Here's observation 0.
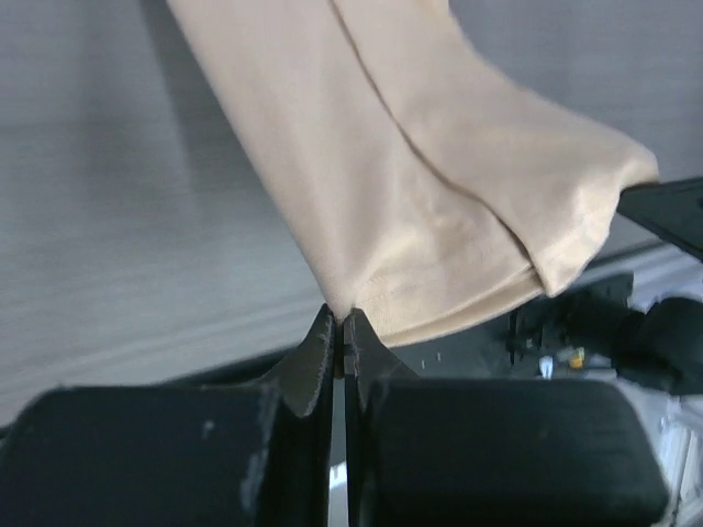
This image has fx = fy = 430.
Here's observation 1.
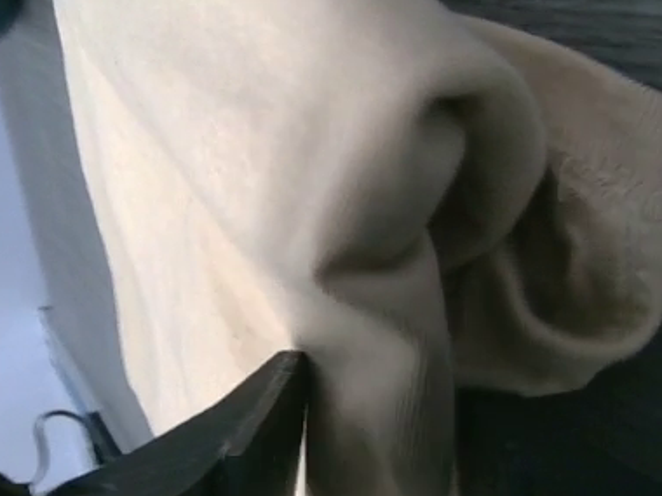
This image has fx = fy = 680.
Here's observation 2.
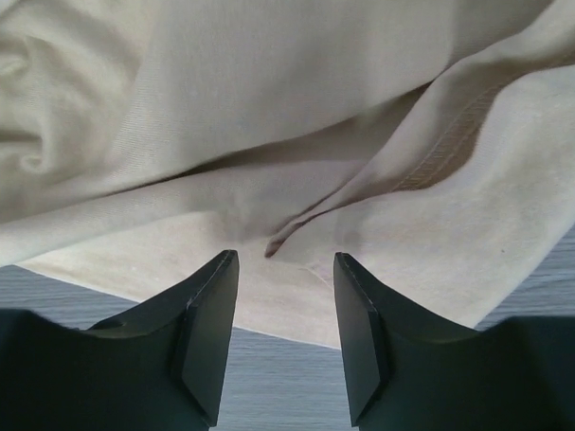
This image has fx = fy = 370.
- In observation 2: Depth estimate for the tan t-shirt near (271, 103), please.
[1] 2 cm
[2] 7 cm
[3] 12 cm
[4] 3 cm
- 3
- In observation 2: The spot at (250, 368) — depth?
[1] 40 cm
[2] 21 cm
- 2
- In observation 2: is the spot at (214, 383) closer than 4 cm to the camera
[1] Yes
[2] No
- 2
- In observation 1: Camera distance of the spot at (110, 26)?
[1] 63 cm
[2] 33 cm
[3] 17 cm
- 3
